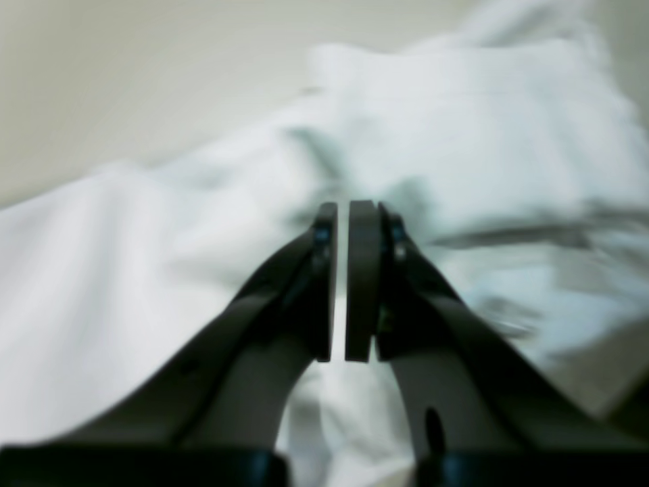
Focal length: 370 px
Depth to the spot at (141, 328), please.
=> 191 mm
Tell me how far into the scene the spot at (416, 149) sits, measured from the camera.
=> 216 mm
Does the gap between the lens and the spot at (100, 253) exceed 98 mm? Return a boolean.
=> true
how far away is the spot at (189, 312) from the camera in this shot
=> 195 mm
